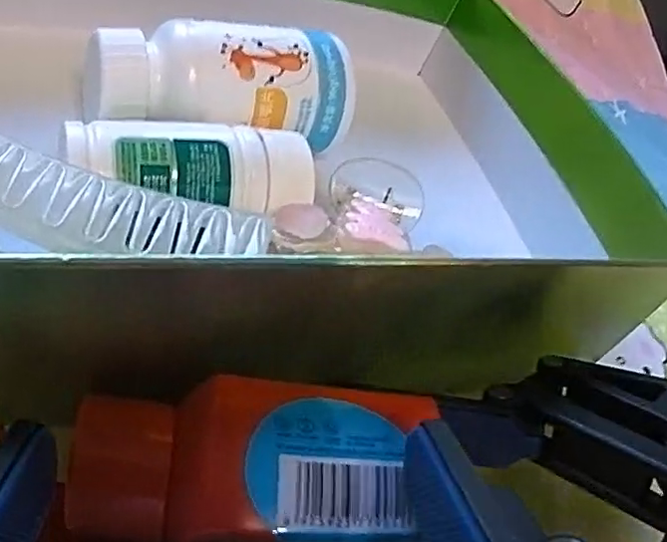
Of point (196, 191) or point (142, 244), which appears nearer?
point (142, 244)

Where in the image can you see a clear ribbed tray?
(99,210)

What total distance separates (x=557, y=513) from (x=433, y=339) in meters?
0.088

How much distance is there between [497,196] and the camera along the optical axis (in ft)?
0.977

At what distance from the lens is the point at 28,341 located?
11.4cm

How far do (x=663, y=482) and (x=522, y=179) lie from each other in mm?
183

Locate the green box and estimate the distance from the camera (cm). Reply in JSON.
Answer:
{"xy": [218, 320], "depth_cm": 12.8}

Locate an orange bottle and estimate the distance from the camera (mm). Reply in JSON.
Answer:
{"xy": [298, 469], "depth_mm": 119}

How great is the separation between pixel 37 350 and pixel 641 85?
60.9 centimetres

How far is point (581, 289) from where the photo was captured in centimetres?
17.3

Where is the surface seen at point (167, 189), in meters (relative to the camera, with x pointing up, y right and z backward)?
(0.024, -0.047, -0.171)

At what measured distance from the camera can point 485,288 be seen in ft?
0.499

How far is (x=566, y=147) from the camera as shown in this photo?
0.845ft

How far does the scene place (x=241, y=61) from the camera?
0.202 metres

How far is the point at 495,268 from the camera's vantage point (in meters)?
0.146

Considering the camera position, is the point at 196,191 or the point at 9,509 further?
the point at 196,191

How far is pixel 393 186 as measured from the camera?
270mm

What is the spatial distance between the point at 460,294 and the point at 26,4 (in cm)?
22.2

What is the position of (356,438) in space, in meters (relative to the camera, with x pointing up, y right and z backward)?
(-0.036, 0.006, -0.129)
